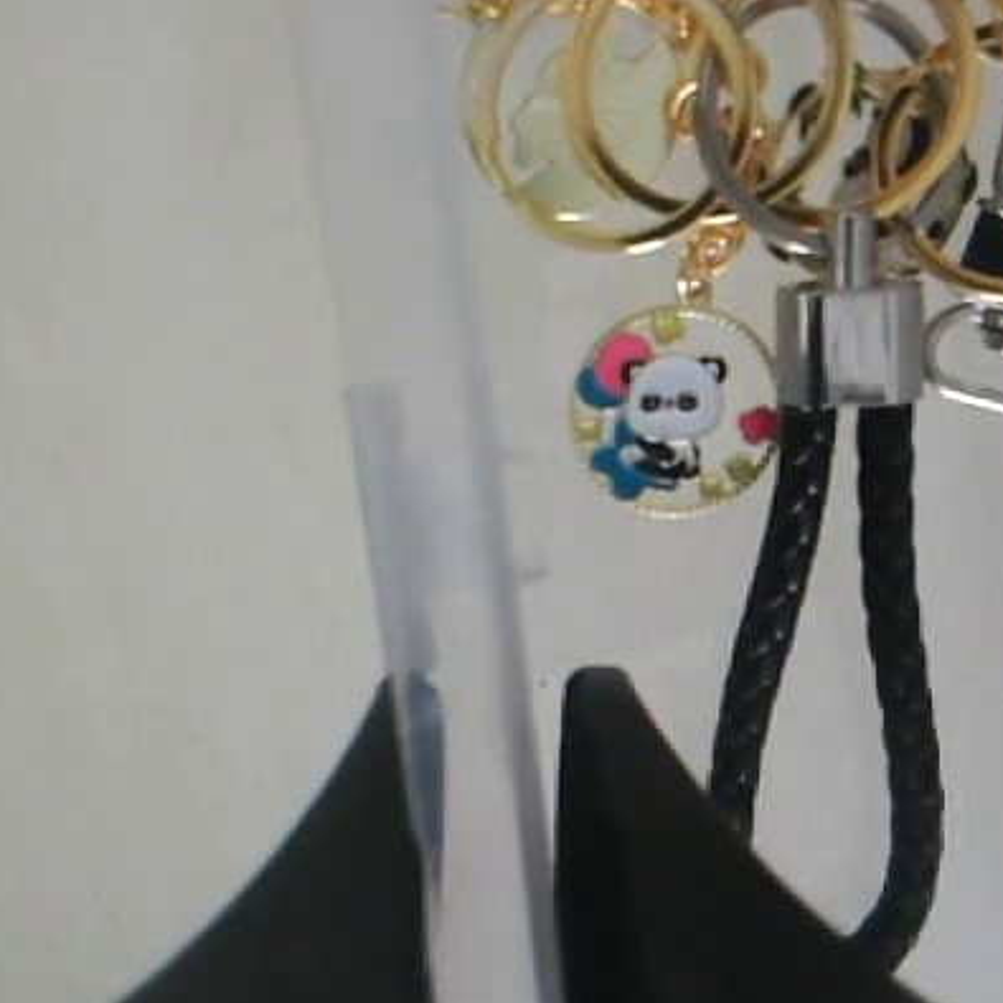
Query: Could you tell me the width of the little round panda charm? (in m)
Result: 0.023 metres.
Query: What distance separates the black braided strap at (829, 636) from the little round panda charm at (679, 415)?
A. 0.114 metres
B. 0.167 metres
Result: A. 0.114 metres
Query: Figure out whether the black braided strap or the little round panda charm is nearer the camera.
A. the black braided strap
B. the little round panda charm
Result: B. the little round panda charm
